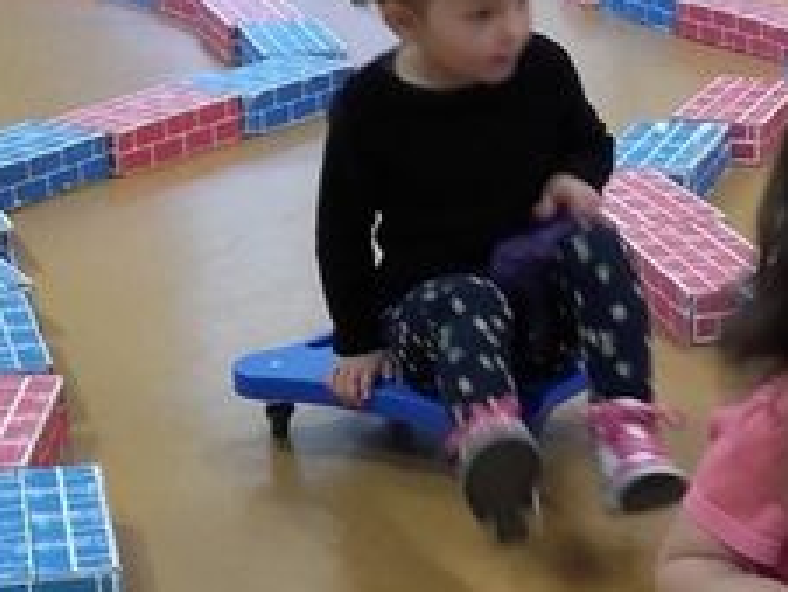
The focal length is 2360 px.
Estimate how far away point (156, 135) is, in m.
3.941
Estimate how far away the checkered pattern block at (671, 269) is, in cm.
315.2
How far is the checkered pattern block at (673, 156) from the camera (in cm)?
365.8
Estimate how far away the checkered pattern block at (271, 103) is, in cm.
418.4
